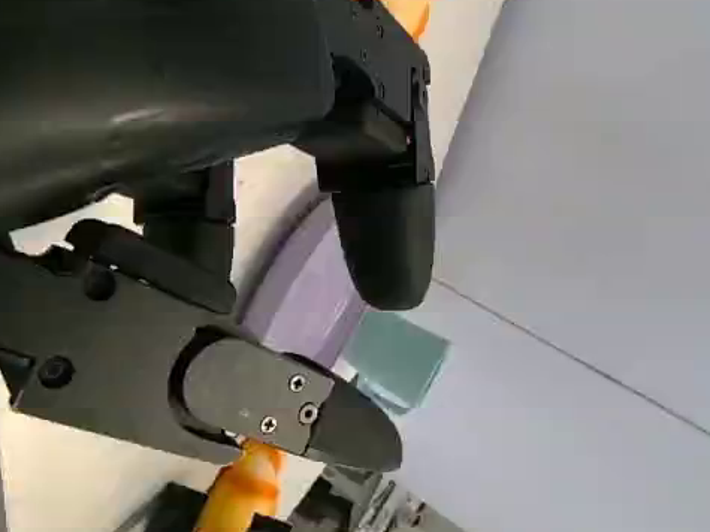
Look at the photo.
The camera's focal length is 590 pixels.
1. depth of pixel <556, 499>
I need it in m.
0.761m.
2. depth of pixel <549, 320>
I need it in m.
0.680m.
3. depth of pixel <304, 166>
I need it in m.
0.348m.
4. depth of pixel <447, 192>
I need it in m.
0.697m.
5. depth of pixel <686, 91>
I need it in m.
0.528m.
6. depth of pixel <474, 399>
I need it in m.
0.784m.
7. Measure the straight-line distance from pixel <556, 499> to pixel <549, 320>. I need it in m.
0.257m.
